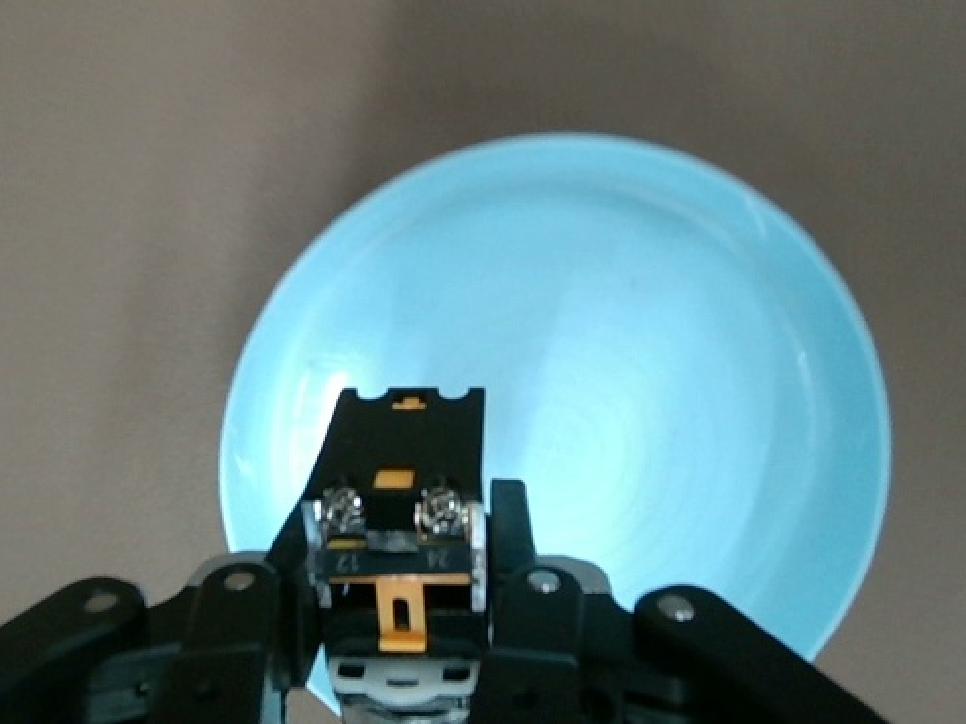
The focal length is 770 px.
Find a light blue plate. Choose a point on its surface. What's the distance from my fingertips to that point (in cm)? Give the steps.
Where the fingertips would meet: pixel (412, 548), depth ≈ 16.4 cm
Light blue plate: pixel (665, 349), depth ≈ 22.1 cm
Forward = object depth − fingertip depth = 22.1 − 16.4 = 5.7 cm
Right of the fingertips ≈ 7.0 cm
Down from the fingertips ≈ -3.6 cm
Distance = √(forward² + right² + down²) = √(5.7² + 7.0² + (-3.6)²) = 9.7 cm
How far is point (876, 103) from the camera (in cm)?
22.3
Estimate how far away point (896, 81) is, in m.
0.223
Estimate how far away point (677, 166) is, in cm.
20.4
